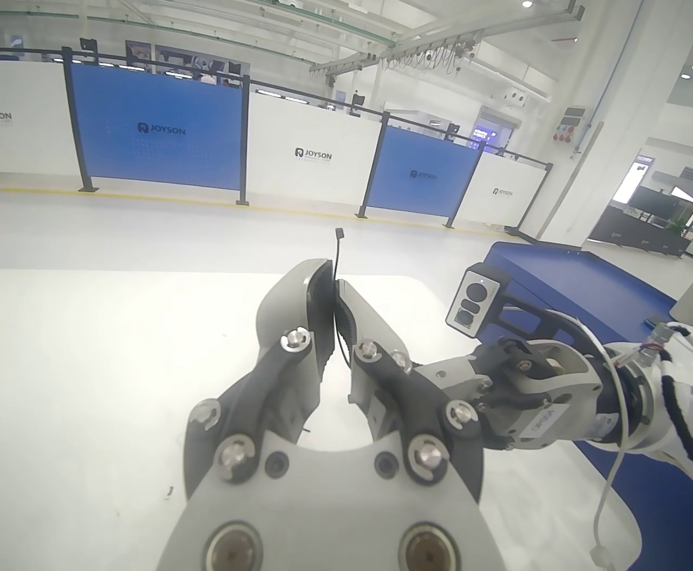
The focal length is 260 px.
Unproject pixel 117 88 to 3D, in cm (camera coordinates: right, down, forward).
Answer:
(-193.9, -175.2, 210.9)

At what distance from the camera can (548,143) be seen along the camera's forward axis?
12.627 ft

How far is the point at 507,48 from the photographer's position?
3721 millimetres

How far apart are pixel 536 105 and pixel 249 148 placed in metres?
4.63

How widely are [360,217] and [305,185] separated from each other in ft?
2.71

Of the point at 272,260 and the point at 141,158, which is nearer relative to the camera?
the point at 272,260

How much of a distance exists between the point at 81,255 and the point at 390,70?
189.46 inches

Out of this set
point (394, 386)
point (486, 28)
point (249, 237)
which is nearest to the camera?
point (394, 386)

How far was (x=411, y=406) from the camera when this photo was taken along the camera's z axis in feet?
0.23

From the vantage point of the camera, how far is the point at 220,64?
137.21 inches

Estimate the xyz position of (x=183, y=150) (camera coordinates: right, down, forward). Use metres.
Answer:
(-1.545, -1.377, 2.541)

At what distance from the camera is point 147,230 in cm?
210.3

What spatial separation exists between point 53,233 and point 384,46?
5.26m

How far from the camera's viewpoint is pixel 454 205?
3.76 meters

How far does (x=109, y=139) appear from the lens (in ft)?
7.57

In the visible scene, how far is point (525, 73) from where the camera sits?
12.890 feet

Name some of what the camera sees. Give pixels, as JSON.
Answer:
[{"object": "thin black zip tie", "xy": [337, 258]}]

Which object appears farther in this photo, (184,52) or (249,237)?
(184,52)
